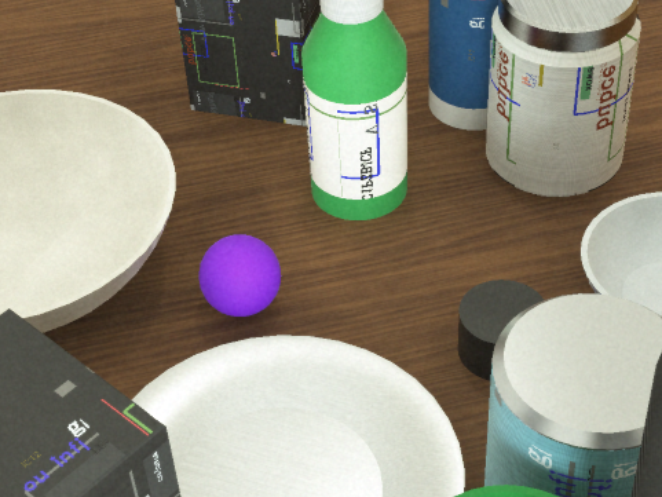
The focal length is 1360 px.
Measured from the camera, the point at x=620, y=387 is forty-eight centimetres away.
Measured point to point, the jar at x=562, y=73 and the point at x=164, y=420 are twenty-five centimetres apart.
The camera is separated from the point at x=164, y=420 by sixty-one centimetres.
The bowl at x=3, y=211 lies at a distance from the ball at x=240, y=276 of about sixteen centimetres.
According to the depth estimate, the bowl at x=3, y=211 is seventy-two centimetres from the camera.
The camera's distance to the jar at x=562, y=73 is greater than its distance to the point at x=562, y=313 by fourteen centimetres.
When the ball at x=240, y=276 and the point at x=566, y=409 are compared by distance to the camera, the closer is the point at x=566, y=409.
